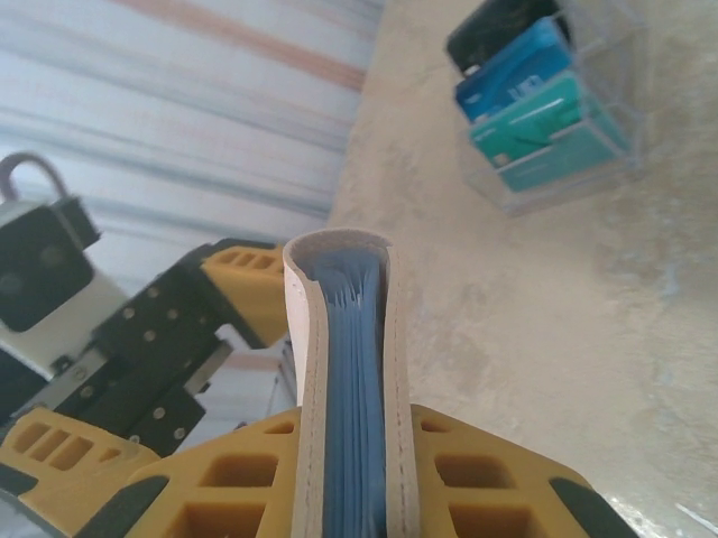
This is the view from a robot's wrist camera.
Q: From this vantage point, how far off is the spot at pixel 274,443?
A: 2.9 inches.
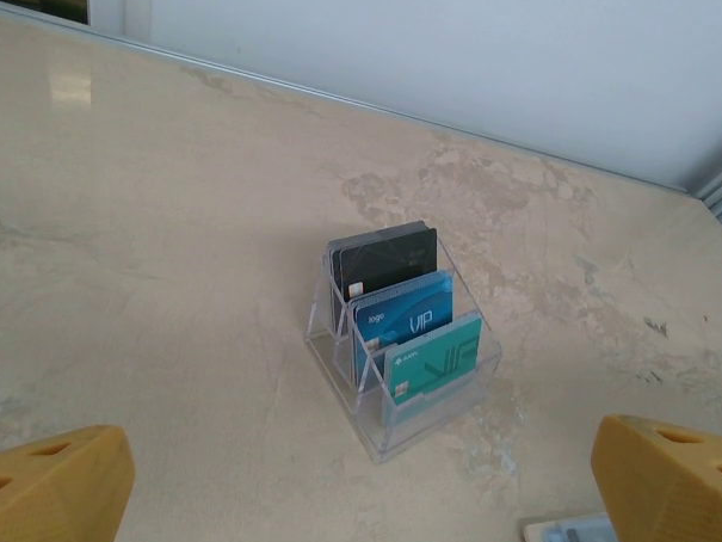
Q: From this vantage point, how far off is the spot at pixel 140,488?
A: 9.1 inches.
